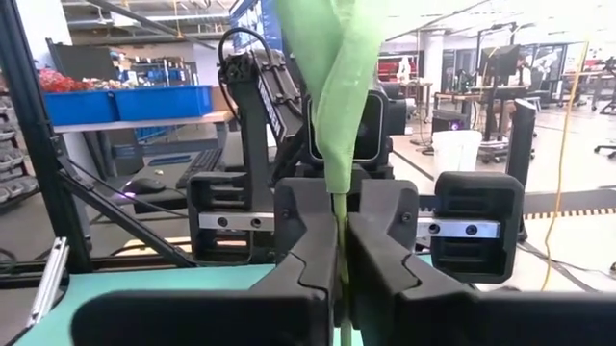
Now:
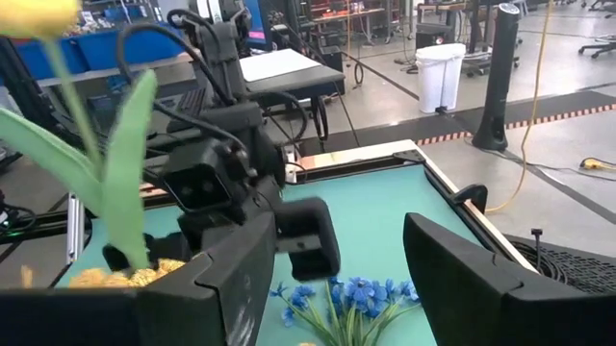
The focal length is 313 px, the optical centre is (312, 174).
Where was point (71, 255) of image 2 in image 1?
[34, 316]
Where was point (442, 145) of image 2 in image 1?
hidden
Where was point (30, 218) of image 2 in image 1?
[7, 265]
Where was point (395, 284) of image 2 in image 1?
out of view
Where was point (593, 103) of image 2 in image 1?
[614, 202]
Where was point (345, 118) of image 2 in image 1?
hidden
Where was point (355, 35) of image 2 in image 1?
hidden
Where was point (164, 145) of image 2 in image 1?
[169, 201]
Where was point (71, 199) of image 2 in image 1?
[55, 249]
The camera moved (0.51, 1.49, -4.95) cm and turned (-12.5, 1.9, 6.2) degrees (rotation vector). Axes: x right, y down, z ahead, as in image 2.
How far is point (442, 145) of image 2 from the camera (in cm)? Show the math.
In image 1: hidden, so can't triangulate
Depth by eye ~ 257.8 cm
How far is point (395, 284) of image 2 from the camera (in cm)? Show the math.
In image 1: out of view, so can't triangulate
Depth by eye ~ 44.9 cm
